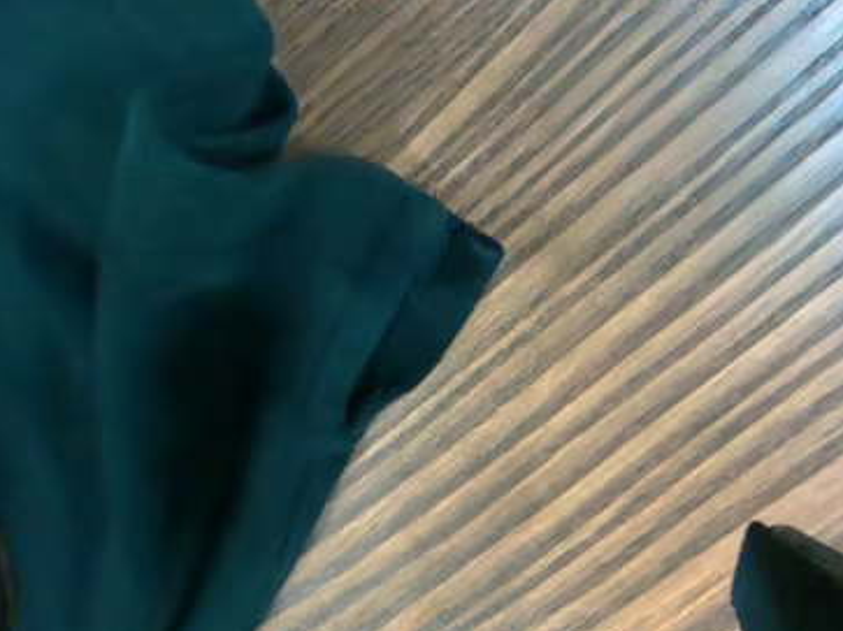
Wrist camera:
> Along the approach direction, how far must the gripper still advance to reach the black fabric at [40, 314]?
66 millimetres
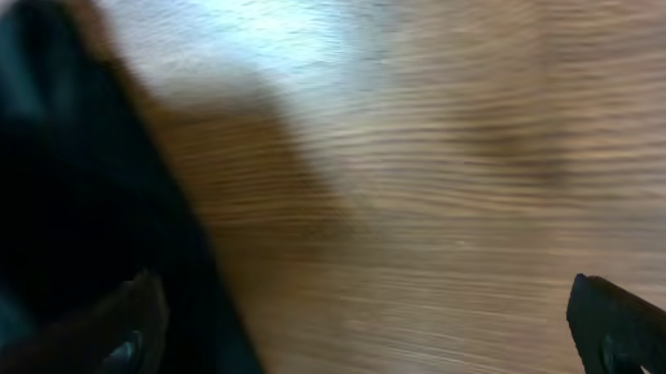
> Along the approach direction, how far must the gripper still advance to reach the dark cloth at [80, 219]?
92 millimetres
